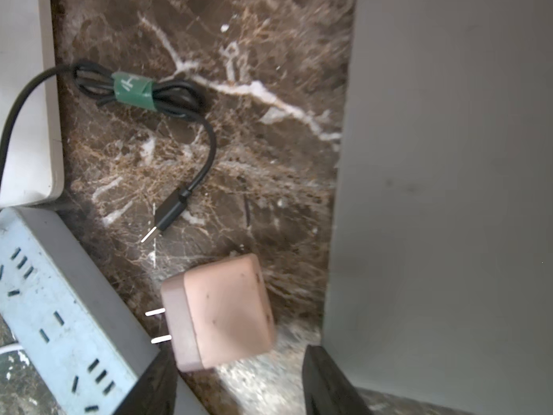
[request] Report the depth value at the spot at x=489, y=3. Use a full sentence.
[reply] Looking through the camera, the spot at x=489, y=3 is about 12.4 cm away.
[request] Can you tell how far the spot at x=200, y=36 is from the camera? Use a full sentence.
[reply] From the viewpoint of this photo, the spot at x=200, y=36 is 14.8 cm away.
[request] Estimate depth: the spot at x=192, y=376. Use a full sentence.
[reply] The camera is separated from the spot at x=192, y=376 by 14.2 cm.
